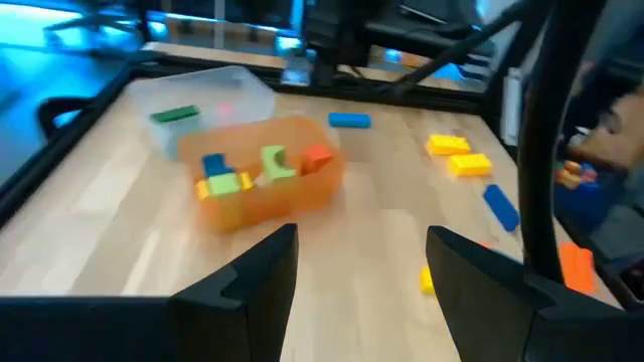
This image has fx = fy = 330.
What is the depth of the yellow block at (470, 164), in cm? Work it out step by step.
Real span ≈ 7.1 cm
Opposite edges: (448, 164), (491, 164)
Span in the image = 491 − 448 = 43 px
Distance from the camera = focal length × real span / span in the image = 330 × 7.1 / 43 = 54.5 cm
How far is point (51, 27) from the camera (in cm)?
277.1
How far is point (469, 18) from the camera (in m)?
0.967
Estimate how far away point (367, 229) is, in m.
0.422
